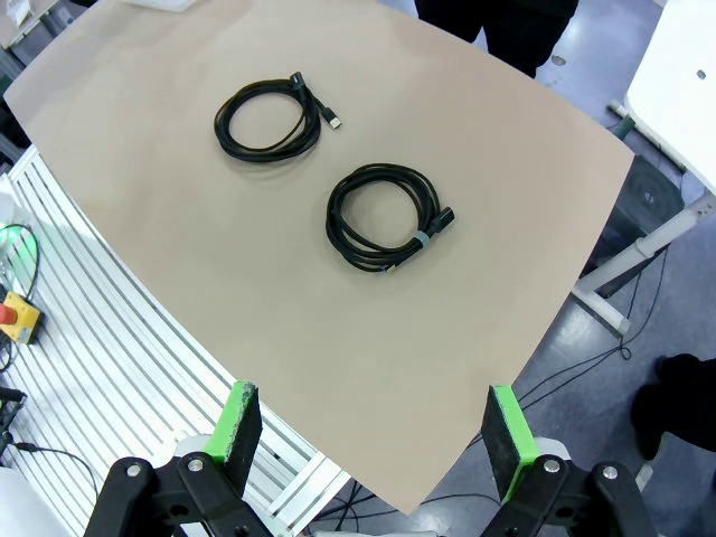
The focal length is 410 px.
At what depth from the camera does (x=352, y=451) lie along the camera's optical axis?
1.343 ft

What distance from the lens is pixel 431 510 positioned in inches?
46.37

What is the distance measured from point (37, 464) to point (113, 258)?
443 mm

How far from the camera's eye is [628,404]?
1.226 m

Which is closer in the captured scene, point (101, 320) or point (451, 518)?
point (101, 320)

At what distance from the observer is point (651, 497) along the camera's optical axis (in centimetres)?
110.9

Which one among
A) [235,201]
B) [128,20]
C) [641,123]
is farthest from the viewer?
[128,20]

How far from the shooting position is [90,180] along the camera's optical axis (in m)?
0.522

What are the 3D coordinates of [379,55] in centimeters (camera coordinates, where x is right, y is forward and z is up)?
(2.9, 56.1, 34.7)

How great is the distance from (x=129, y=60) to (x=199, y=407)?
2.103 ft

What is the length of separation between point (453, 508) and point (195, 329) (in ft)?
3.711

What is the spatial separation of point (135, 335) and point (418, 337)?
471 millimetres

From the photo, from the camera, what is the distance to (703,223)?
1405mm

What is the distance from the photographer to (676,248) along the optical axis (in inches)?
54.19

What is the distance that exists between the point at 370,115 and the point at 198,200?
260mm

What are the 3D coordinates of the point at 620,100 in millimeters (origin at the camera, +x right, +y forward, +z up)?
(1322, 1615, 913)

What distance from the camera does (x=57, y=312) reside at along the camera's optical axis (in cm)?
61.9

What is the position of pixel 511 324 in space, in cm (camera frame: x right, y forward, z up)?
(17.3, 44.1, -5.2)

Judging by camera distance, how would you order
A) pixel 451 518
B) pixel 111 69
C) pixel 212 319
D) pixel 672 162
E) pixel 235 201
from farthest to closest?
1. pixel 672 162
2. pixel 451 518
3. pixel 111 69
4. pixel 235 201
5. pixel 212 319

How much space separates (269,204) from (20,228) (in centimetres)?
66.7

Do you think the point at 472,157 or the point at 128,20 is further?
the point at 128,20

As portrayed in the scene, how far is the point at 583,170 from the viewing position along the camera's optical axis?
495 millimetres

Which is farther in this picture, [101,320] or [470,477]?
[470,477]
